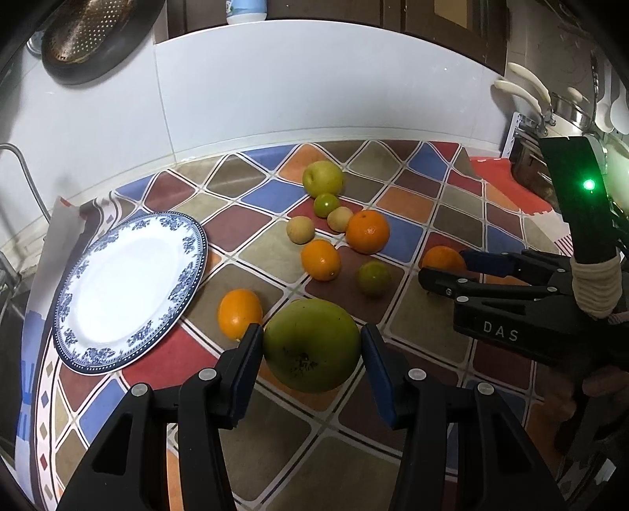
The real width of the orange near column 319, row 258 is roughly 3.0 cm.
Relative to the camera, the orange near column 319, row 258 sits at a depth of 19.0 cm.
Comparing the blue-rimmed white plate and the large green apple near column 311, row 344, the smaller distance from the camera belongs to the large green apple.
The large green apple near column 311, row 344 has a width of 4.5 cm.
